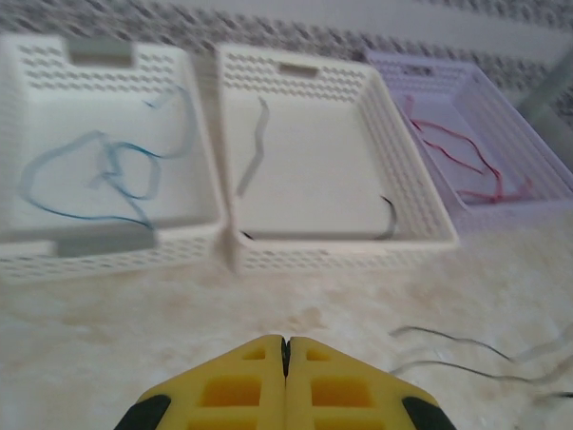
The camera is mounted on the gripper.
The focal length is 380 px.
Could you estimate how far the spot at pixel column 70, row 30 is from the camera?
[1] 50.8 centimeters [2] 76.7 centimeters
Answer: [1]
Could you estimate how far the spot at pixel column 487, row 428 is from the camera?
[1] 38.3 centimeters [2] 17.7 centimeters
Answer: [1]
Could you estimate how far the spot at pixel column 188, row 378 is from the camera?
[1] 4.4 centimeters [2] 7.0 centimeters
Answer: [2]
